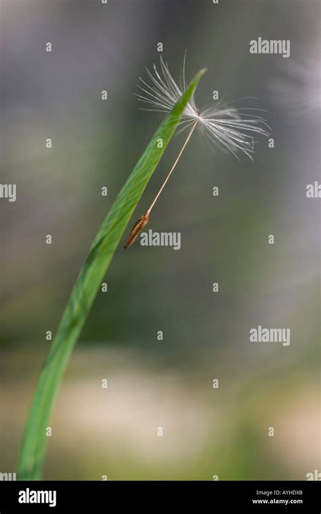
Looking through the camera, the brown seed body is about 2.4 inches away.
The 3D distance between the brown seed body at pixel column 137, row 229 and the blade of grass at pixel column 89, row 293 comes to 0.5 inches.
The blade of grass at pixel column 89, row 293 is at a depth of 2.0 inches.
